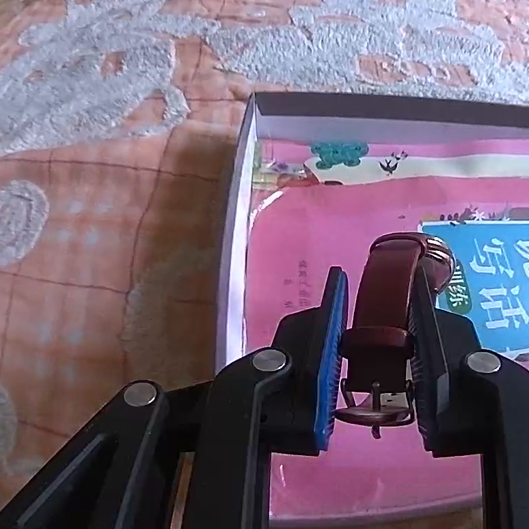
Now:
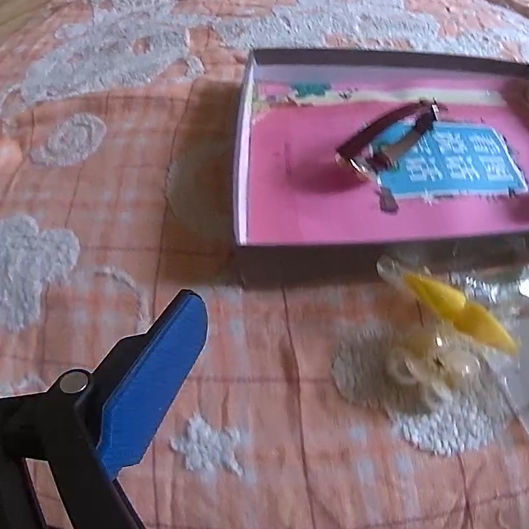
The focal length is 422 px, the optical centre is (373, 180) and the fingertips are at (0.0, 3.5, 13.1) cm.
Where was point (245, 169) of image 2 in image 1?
[239, 308]
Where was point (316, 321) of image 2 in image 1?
out of view
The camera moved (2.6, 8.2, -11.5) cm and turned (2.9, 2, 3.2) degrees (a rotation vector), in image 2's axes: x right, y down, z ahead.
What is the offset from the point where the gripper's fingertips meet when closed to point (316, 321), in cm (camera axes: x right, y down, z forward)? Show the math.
In image 1: out of view, so can't triangulate
Estimated depth: about 22.2 cm
Right of the camera: about -3.2 cm
Down from the camera: about 7.8 cm
Offset = (right, down, depth) - fingertips = (-3.2, 7.8, 22.2) - (0.0, 3.5, 13.1) = (-3.2, 4.3, 9.1) cm
Would the fingertips close on that exact spot? no
